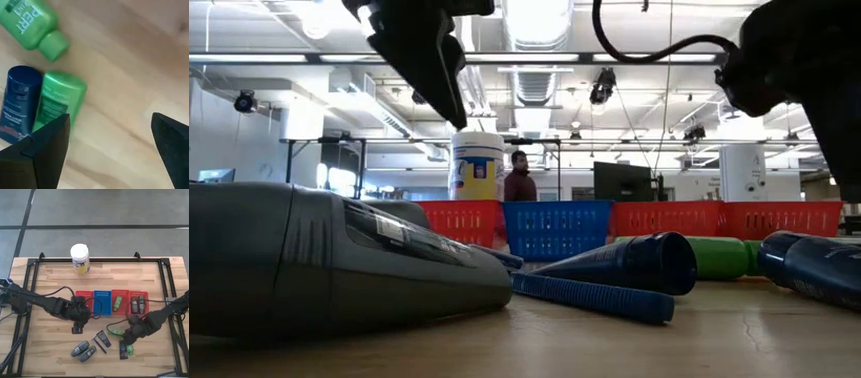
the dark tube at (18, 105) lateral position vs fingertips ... Left by 3.3 inches
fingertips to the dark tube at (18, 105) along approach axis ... 1.8 inches
